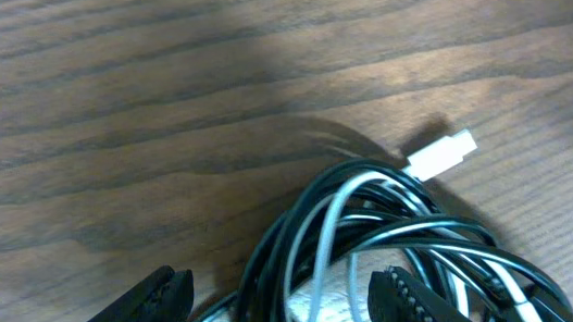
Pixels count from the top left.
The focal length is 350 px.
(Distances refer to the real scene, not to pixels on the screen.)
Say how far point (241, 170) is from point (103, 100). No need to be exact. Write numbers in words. Five centimetres.
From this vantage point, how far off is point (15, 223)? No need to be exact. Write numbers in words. Eleven centimetres.
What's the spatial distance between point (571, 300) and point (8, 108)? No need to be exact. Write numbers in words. Twenty-three centimetres.
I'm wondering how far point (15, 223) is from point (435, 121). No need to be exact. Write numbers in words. Fifteen centimetres.
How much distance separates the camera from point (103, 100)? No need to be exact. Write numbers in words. Twelve centimetres.
